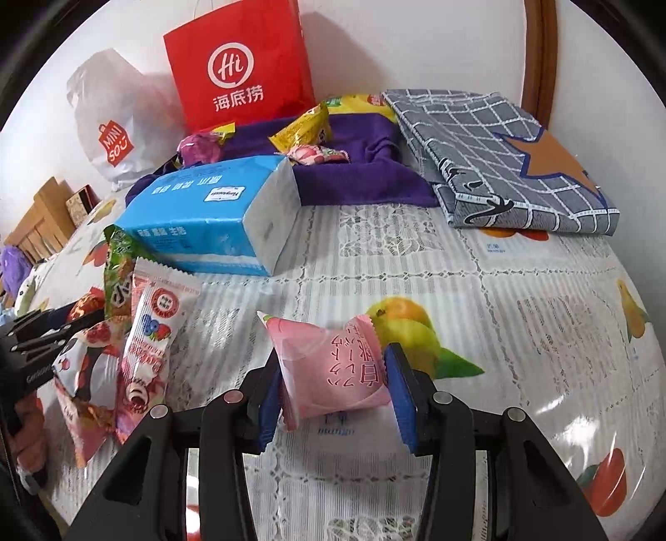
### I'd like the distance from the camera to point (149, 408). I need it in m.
0.090

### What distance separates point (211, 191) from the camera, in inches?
5.8

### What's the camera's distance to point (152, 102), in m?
0.286

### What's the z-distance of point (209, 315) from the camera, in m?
0.156

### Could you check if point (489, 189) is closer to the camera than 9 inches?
yes

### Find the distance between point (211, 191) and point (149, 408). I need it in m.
0.135

